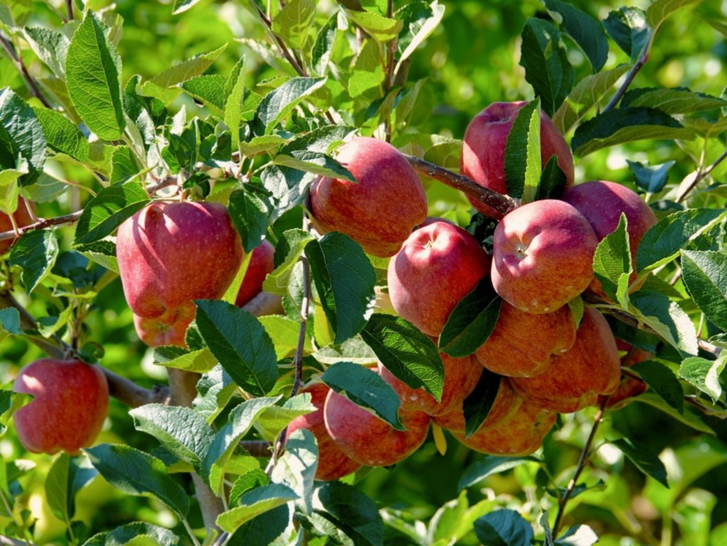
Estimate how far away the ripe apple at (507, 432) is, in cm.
272.6
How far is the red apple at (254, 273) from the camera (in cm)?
288.2
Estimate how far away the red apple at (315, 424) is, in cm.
273.8
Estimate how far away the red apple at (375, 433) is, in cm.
269.7
